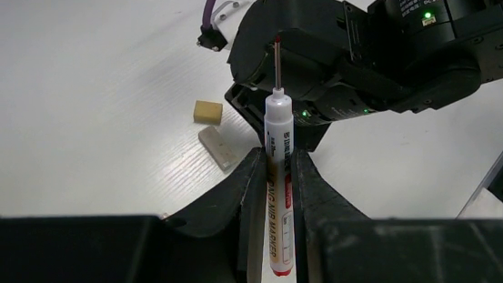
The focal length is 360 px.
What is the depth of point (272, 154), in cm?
14.2
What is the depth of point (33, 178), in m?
0.374
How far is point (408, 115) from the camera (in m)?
0.493
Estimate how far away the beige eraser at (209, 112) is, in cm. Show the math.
Real span ≈ 3.2 cm
Edge pixels: (194, 111), (221, 114)
Apparent span = √((221 − 194)² + (114 − 111)²) = 27 px
Distance = focal length × real span ÷ apparent span = 360 × 3.2 ÷ 27 = 42.7 cm
